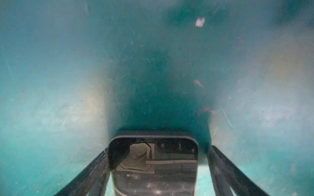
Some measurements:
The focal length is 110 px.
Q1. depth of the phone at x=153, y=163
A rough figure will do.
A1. 0.09 meters.

